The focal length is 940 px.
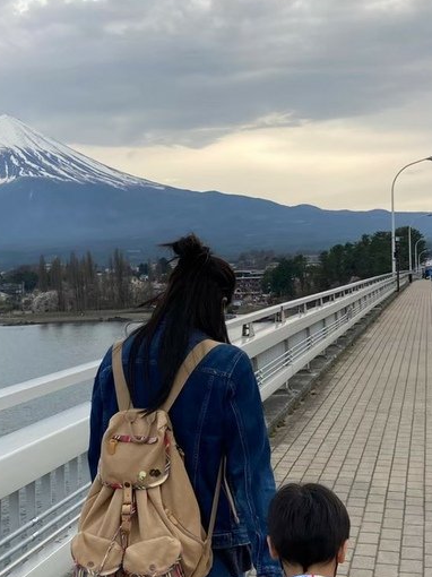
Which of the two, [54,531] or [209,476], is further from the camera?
[54,531]

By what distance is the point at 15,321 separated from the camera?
5113 centimetres

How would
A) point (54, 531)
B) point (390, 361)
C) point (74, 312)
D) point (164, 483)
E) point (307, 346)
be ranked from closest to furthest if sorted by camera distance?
1. point (164, 483)
2. point (54, 531)
3. point (307, 346)
4. point (390, 361)
5. point (74, 312)

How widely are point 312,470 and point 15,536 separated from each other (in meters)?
4.34

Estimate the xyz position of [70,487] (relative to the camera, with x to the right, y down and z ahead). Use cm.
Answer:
(-77, 106, 492)

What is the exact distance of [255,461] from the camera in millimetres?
2723

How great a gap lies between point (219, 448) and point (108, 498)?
351 millimetres

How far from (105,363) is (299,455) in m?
5.76

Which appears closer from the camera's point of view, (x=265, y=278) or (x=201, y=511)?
(x=201, y=511)

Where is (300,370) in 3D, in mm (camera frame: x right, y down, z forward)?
(1185, 1163, 13216)

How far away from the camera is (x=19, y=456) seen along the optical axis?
12.4 ft

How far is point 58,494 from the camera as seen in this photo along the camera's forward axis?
180 inches

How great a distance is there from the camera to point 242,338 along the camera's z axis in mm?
9008

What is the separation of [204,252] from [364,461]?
5754 millimetres

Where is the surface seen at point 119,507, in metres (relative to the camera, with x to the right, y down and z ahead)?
(-0.27, 0.61, 2.59)

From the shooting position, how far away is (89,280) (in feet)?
151

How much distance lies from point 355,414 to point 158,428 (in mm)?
8207

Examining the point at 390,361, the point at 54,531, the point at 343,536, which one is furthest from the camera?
the point at 390,361

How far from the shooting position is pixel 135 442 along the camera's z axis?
2590 millimetres

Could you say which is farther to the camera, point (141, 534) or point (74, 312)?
point (74, 312)

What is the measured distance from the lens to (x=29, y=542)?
13.4 ft

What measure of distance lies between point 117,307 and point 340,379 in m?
20.8

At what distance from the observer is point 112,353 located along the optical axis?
2.79 metres
